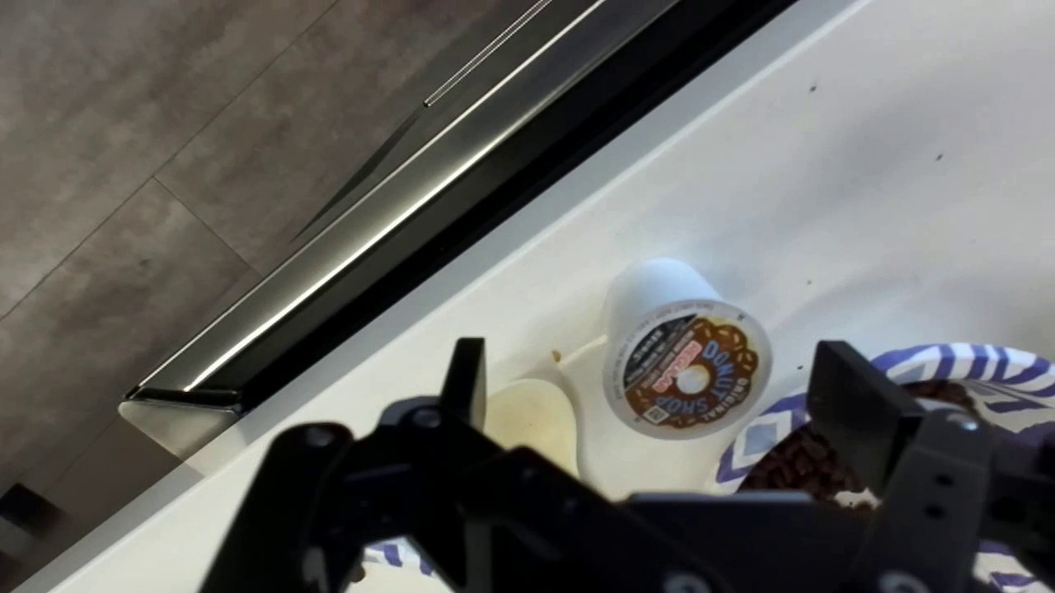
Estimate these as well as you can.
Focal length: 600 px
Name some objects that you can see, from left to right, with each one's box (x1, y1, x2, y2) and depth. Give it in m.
1. stainless steel oven: [120, 0, 792, 459], 0.234 m
2. cream plastic object: [484, 379, 579, 477], 0.229 m
3. cream plastic object: [603, 259, 771, 440], 0.176 m
4. blue patterned paper plate: [707, 343, 1055, 593], 0.202 m

